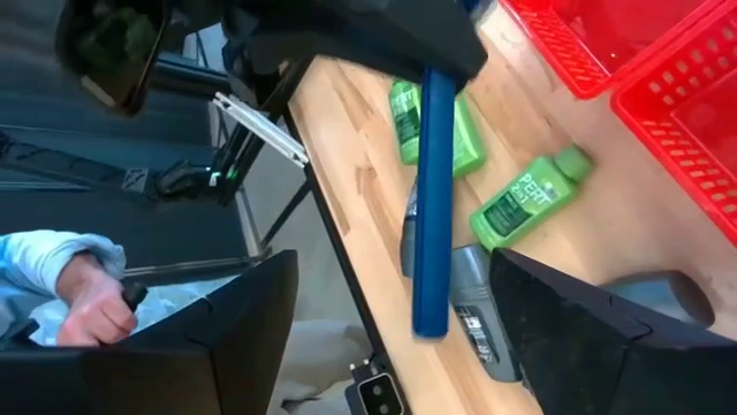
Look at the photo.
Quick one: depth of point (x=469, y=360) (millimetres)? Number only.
334
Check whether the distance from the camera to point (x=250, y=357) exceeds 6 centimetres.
Yes
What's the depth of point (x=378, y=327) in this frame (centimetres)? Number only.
42.3
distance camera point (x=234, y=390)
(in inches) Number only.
2.6
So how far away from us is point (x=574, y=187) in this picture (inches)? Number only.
10.1
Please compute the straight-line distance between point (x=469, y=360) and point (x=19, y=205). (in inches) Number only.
98.5
